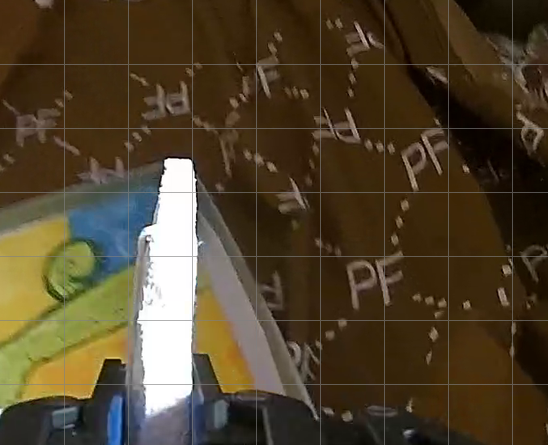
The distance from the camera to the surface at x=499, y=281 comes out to 25.7 cm.
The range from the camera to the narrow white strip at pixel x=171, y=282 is 12.3 cm.
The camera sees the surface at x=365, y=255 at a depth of 31.4 cm.
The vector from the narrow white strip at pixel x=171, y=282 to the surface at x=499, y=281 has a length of 18.3 cm.
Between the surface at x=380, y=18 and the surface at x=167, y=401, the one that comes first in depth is the surface at x=167, y=401.
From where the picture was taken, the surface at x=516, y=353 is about 23.3 cm away.
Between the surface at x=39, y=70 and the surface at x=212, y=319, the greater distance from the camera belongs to the surface at x=39, y=70.
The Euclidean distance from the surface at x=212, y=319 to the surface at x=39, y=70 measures 25.8 cm.
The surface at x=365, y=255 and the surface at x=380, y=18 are 22.6 cm apart.
